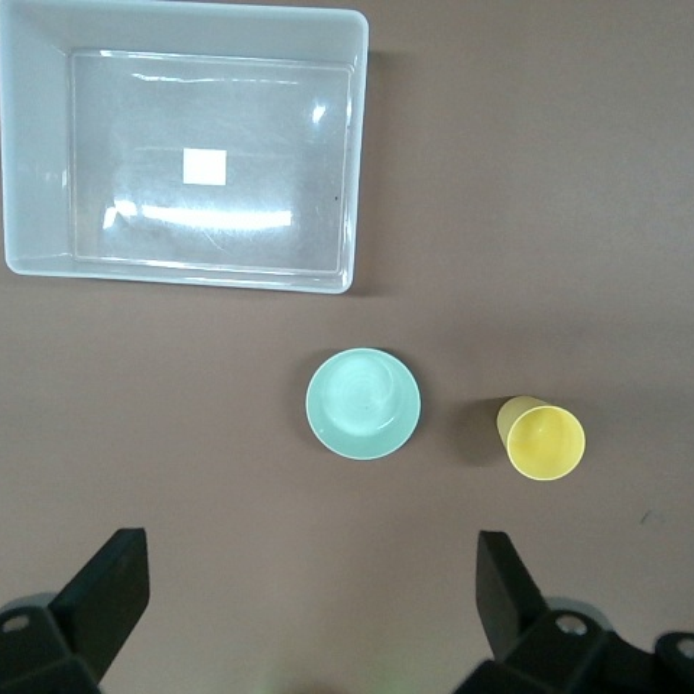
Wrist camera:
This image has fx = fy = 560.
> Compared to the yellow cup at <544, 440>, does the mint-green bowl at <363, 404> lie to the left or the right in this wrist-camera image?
left
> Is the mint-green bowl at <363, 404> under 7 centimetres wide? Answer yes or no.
no
